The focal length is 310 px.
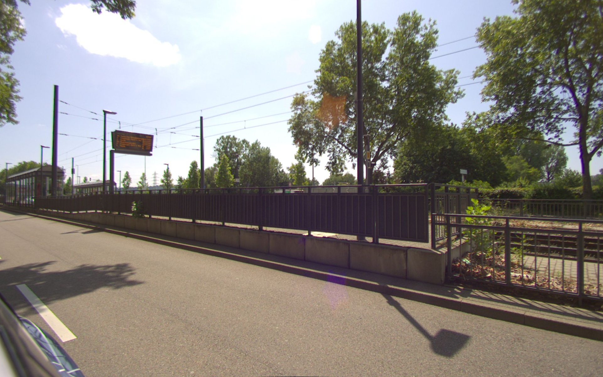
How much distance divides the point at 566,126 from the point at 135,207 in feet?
96.4

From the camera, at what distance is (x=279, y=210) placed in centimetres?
663

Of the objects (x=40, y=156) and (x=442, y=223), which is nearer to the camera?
(x=442, y=223)

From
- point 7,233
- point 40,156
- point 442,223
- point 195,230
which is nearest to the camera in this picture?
point 442,223

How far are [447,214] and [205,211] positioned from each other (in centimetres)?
614

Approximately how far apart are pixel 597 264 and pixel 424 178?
5178cm

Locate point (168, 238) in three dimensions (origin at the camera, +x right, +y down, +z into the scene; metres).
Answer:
(-3.95, 1.44, 9.24)

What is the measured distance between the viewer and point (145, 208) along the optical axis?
10.9 m

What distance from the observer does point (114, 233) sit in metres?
11.1

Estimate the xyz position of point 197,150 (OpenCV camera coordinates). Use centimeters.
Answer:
(-1015, -358, 3037)

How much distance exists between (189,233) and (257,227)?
2.42 metres

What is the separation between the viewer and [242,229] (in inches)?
290

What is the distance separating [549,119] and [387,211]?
27.7 m

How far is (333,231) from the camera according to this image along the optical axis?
573 cm

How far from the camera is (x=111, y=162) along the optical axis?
13.6 m

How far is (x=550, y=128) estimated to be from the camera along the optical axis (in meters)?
25.3

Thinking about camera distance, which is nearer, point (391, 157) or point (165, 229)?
point (165, 229)

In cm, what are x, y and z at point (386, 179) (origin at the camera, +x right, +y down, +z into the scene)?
(1037, -107, 3853)

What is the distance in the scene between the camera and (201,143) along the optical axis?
30.8m

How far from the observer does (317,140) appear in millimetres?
35508

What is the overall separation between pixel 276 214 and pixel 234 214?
1450mm

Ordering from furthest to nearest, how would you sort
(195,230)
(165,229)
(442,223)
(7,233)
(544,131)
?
(544,131), (7,233), (165,229), (195,230), (442,223)

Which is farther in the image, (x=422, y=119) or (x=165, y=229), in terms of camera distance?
(x=422, y=119)
